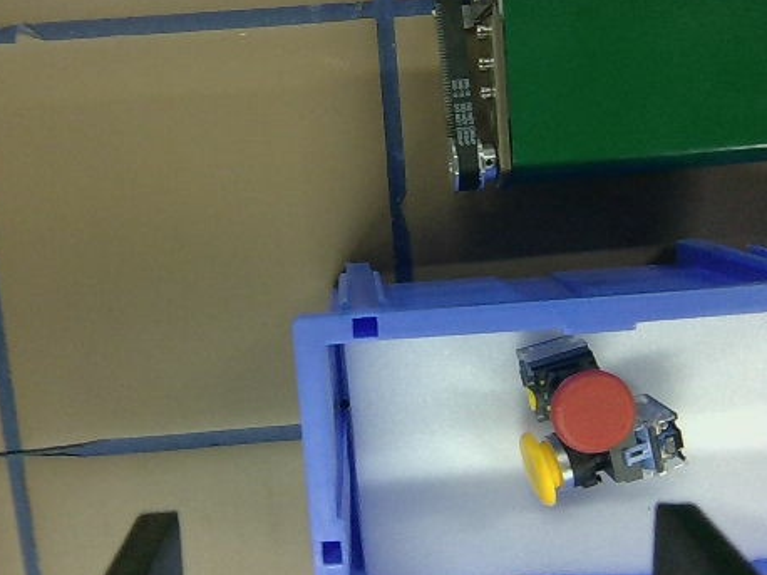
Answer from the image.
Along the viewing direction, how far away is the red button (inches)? That's 14 inches.
